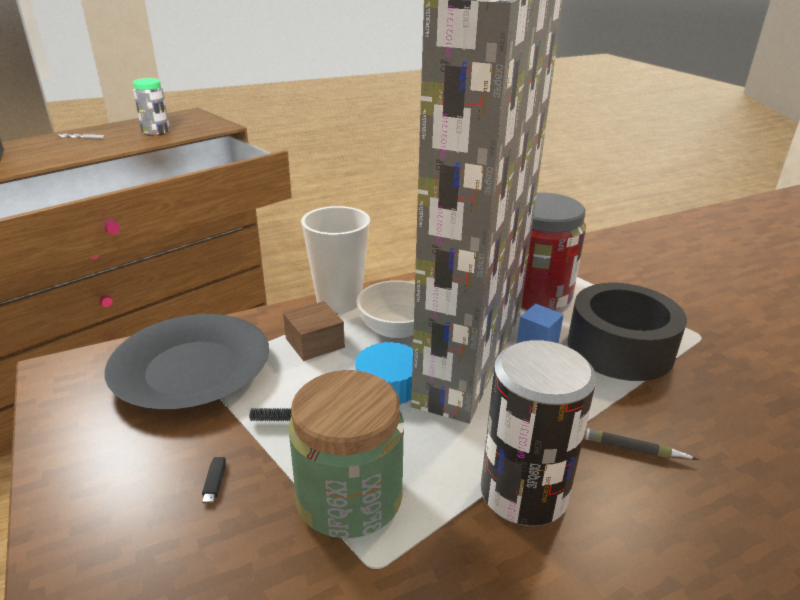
Camera-to-block at pixel <314, 330> range? (Unit: cm) Roughly is fine. Just the number.

60

Camera-to-jar at pixel <347, 453> range? (Unit: cm) Roughly is fine. Just the number.

39

Camera-to-can at pixel <535, 430> range? (Unit: cm) Roughly is fine. Just the number.

40

Camera-to-pixel <361, 266> range? (Unit: cm) Roughly is fine. Just the number.

67

Camera-to-pixel <442, 229> range? (Unit: cm) Roughly is fine. Just the number.

45

